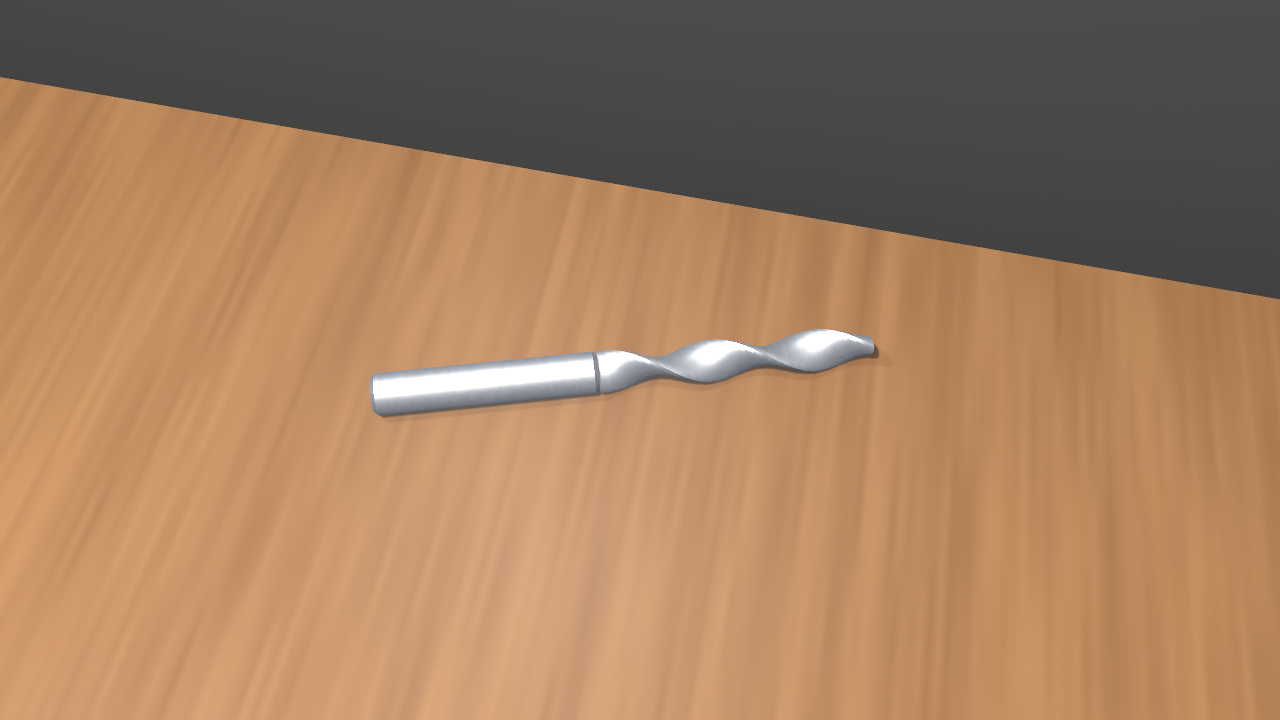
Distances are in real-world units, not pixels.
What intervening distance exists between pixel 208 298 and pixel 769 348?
0.094 meters

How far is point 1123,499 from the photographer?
0.687ft

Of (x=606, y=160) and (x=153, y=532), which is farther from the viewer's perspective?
(x=606, y=160)

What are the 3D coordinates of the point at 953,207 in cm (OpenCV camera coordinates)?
(5.2, -2.5, 23.4)

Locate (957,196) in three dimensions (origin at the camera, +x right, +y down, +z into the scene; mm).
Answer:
(52, -27, 232)

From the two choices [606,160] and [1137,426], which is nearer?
[1137,426]

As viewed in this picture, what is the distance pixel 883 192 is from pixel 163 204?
0.126 metres

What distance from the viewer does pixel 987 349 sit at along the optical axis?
227mm

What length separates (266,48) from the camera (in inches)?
9.67

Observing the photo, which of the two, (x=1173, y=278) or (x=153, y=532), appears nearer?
(x=153, y=532)

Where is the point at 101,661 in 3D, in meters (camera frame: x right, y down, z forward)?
(-0.075, 0.042, 0.197)

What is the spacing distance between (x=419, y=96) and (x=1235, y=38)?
13.1 centimetres

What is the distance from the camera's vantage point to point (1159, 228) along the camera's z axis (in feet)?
0.743

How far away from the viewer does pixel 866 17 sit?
20.8cm

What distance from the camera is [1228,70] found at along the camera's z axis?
200mm

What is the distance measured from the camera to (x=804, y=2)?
209 mm

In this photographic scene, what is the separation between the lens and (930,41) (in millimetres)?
209

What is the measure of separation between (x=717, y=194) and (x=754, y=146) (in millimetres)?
14

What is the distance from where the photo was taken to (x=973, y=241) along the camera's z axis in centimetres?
23.9

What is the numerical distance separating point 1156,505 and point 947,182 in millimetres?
61

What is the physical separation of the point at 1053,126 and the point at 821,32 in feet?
0.127
